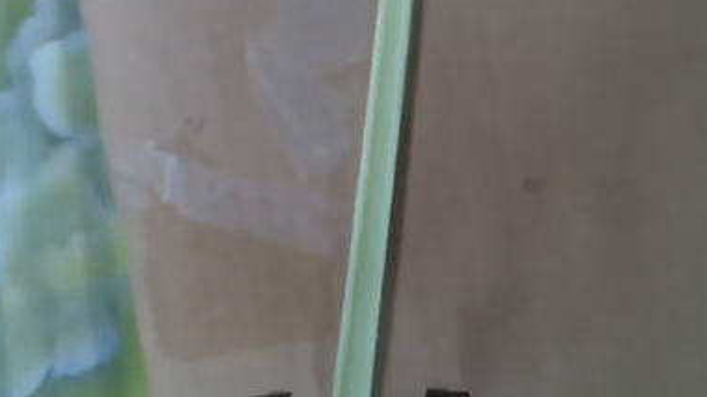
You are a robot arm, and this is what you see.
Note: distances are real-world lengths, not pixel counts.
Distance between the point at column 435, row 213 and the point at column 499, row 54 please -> 0.055 m
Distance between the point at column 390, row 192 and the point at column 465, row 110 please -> 0.036 m
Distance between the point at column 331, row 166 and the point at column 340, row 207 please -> 0.014 m
